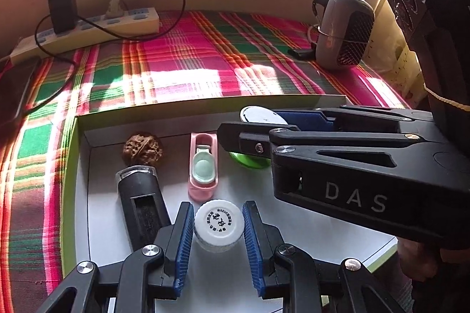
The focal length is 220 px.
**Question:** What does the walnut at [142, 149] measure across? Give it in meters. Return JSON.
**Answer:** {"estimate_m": 0.027}

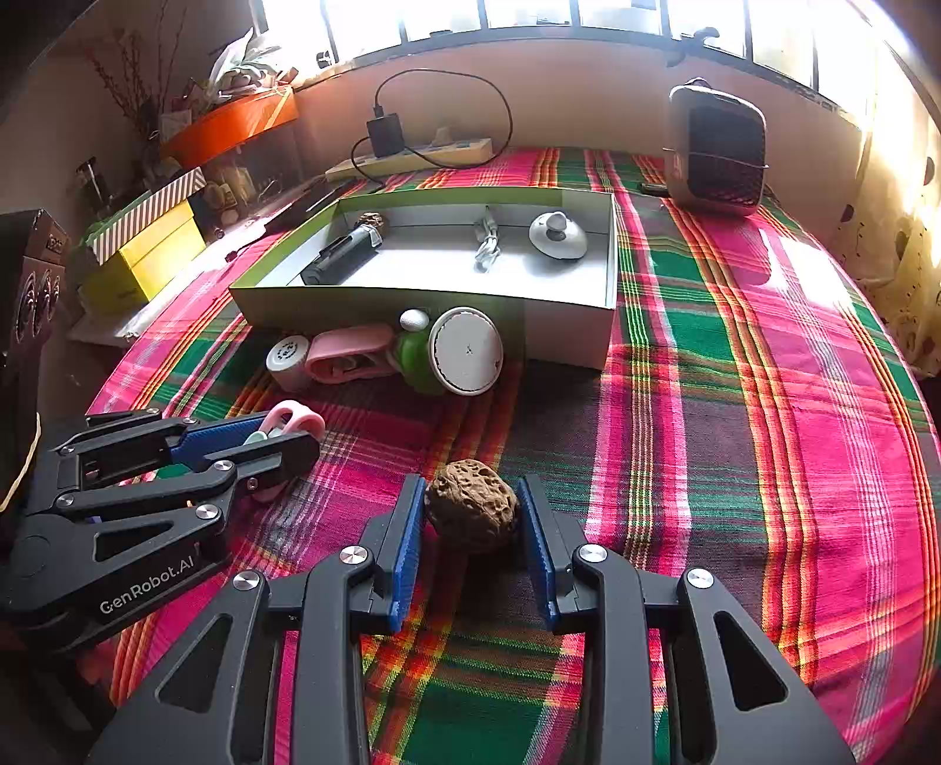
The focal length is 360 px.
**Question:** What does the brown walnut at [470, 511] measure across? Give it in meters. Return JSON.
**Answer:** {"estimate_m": 0.030}

